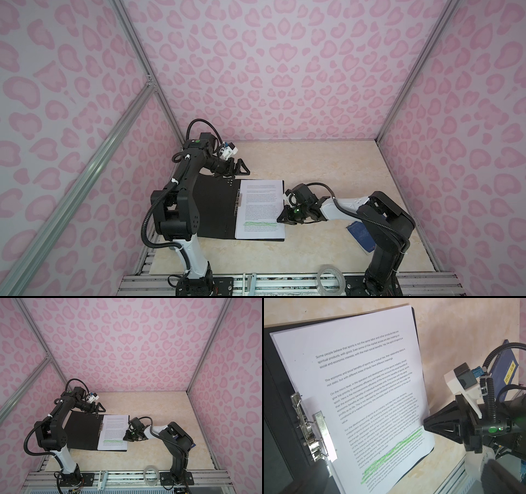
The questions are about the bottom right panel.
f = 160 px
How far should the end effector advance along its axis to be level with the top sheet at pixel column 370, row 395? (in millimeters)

165 mm

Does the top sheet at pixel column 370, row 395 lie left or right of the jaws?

Left

